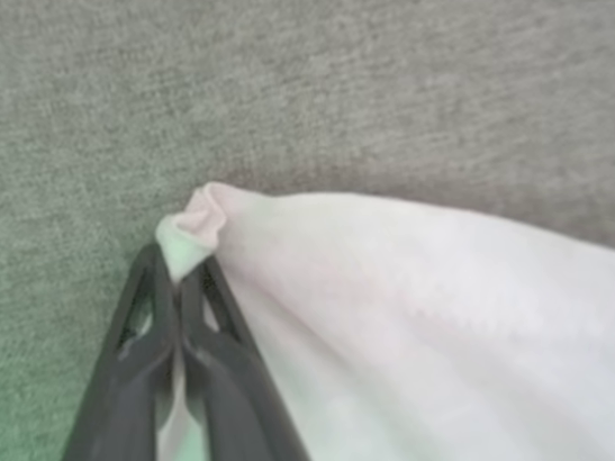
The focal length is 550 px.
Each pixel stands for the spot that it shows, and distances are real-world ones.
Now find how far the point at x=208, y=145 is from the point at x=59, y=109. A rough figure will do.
~3 cm
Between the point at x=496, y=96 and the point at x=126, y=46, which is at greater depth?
The point at x=496, y=96 lies farther out.
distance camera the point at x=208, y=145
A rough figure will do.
The point at x=208, y=145 sits about 10 cm away.
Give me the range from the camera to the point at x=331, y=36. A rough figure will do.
10 cm, roughly.
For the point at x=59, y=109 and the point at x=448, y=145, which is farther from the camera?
My answer is the point at x=448, y=145.
